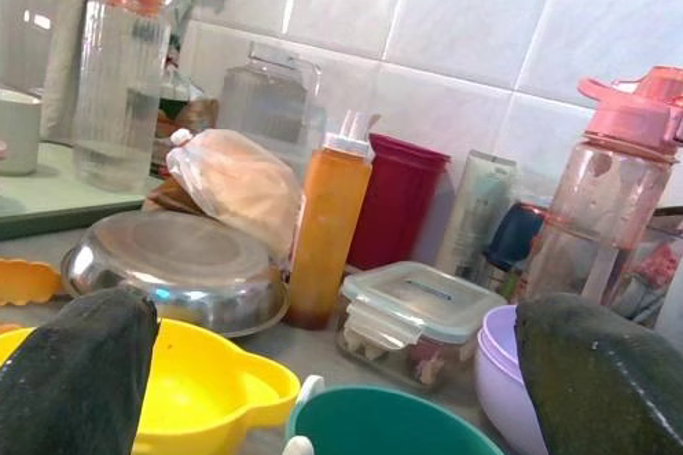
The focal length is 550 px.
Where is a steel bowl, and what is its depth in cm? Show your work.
Location: (209, 276)
Edge pixels: (81, 240), (286, 296)
Span in pixels = sqrt((286 - 81)^2 + (296 - 240)^2) = 213 px
Actual span: about 16.5 cm
Distance = focal length * actual span / span in pixels = 550 * 16.5 / 213 = 42.6 cm
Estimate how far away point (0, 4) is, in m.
1.016
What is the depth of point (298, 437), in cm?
16.6
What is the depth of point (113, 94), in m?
0.637
